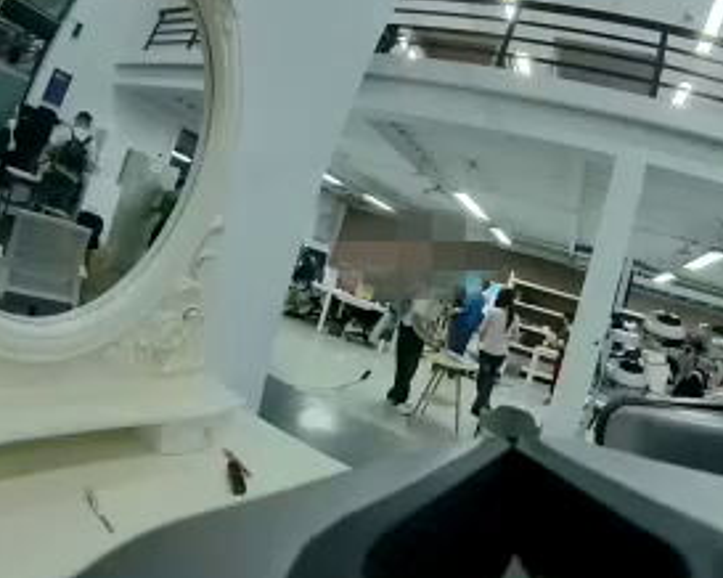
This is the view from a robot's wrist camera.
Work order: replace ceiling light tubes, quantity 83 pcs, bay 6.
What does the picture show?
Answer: A tilted view from beside a white dressing table with an ornate mirror looks out over a large workspace where people stand around a small table.
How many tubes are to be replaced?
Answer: The work order calls for 83 pcs.
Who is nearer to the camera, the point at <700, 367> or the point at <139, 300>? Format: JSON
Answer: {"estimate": "point at <139, 300>"}
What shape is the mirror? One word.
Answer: Oval
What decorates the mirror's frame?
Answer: The frame has raised, carved-looking scrollwork on it.
